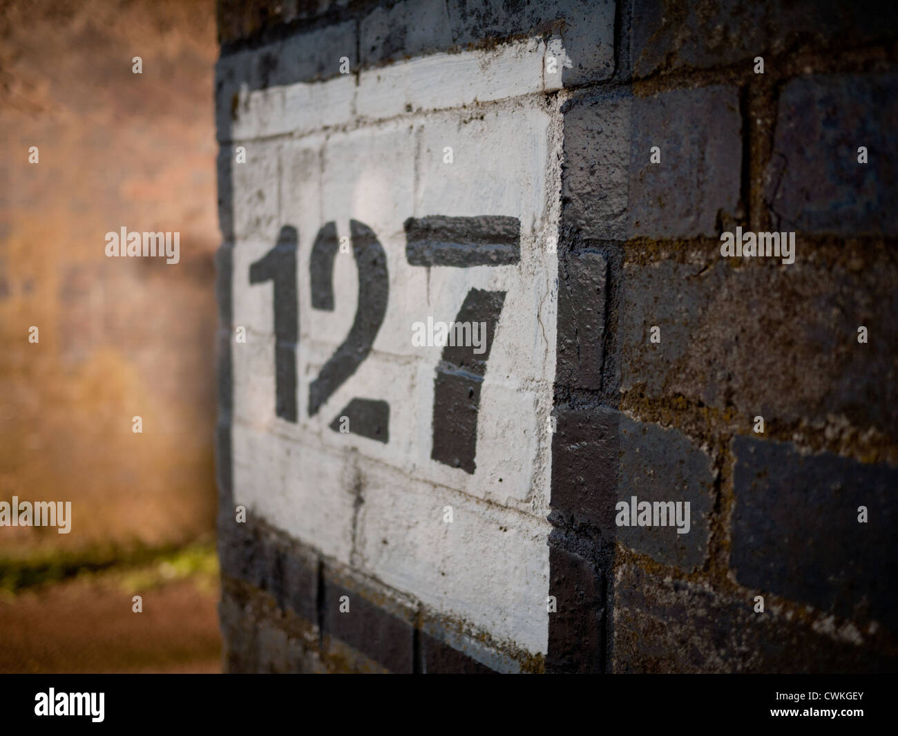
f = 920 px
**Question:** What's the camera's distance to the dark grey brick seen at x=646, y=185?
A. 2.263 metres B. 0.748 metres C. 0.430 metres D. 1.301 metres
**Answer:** C. 0.430 metres

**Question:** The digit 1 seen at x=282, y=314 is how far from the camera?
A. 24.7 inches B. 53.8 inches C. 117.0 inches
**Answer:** A. 24.7 inches

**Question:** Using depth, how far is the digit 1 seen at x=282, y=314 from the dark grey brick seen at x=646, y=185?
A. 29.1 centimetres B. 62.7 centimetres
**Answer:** A. 29.1 centimetres

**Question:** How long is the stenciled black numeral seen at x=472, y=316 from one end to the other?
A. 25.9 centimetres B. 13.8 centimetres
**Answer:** B. 13.8 centimetres

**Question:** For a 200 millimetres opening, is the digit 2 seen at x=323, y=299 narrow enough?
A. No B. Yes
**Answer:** B. Yes

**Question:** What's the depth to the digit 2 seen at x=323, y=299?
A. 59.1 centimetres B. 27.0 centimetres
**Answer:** A. 59.1 centimetres

